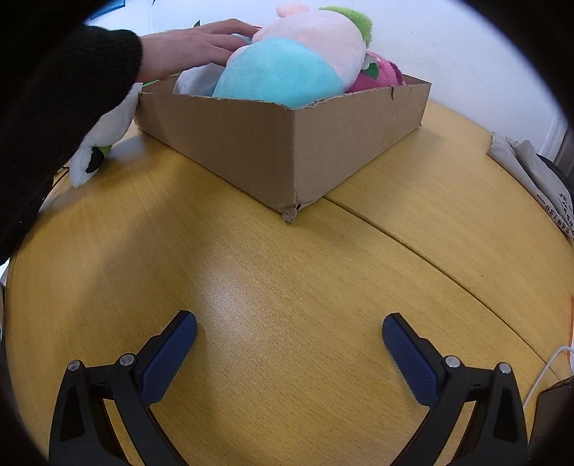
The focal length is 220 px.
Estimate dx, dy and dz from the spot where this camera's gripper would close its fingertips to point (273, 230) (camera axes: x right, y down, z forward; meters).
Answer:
(-0.012, -0.049, 0.024)

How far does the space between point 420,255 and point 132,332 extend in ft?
0.66

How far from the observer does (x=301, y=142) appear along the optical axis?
10.9 cm

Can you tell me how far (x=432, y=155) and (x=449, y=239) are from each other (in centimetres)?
16.7

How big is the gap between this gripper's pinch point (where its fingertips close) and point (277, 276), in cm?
2.1

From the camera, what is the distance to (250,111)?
0.350 ft

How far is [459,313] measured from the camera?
11.2 cm

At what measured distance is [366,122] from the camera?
150 millimetres

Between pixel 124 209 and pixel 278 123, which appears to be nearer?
pixel 278 123

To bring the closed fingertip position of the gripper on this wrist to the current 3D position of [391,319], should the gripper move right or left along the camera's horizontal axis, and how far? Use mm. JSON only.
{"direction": "right", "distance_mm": 50}

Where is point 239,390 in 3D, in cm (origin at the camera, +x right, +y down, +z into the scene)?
(-2.5, 7.1, 9.1)

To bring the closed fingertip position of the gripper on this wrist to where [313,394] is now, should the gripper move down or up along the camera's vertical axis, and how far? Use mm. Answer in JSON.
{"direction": "down", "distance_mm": 35}

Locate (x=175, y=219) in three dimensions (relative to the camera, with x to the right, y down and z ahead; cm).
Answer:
(-9.1, -2.3, 16.0)

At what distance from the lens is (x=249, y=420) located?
82 millimetres

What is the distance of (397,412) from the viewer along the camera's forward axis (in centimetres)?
8.0

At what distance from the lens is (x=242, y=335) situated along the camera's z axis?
10.9 cm

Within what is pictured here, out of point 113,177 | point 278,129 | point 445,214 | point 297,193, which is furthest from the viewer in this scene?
point 113,177

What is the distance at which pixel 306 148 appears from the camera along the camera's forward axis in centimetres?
11.6

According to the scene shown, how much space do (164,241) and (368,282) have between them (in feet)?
0.48

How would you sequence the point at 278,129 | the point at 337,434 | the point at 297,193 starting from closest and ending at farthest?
1. the point at 337,434
2. the point at 278,129
3. the point at 297,193

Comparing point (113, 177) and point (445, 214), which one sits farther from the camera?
point (113, 177)

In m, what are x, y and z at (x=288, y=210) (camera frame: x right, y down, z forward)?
(0.000, -0.026, 0.150)

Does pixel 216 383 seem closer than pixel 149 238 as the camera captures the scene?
Yes

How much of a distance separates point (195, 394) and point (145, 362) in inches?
1.70

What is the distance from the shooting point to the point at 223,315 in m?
0.12

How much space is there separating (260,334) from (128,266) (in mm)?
111

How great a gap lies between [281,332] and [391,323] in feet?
0.19
